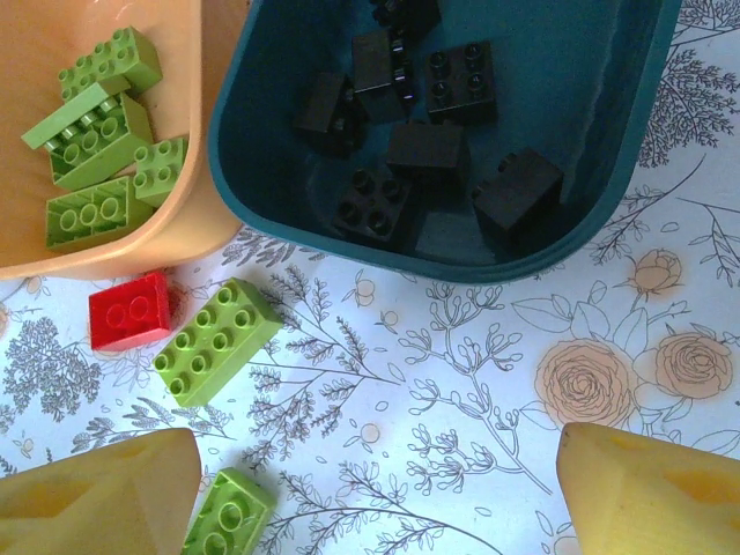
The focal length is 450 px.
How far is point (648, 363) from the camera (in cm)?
18.3
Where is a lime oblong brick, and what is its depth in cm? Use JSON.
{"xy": [94, 216], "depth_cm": 26.9}
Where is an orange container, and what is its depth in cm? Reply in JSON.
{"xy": [44, 34], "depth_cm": 30.1}
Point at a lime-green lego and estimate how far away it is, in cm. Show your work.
Pixel: (237, 320)
Endpoints: (169, 390), (262, 296)
Apparent size = sqrt((262 - 169)**2 + (390 - 296)**2) = 132 px
Actual size ~ 6.5 cm
Distance = focal length * actual size / apparent size = 450 * 6.5 / 132 = 22.2 cm
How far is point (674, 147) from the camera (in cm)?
19.6
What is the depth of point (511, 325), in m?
0.20
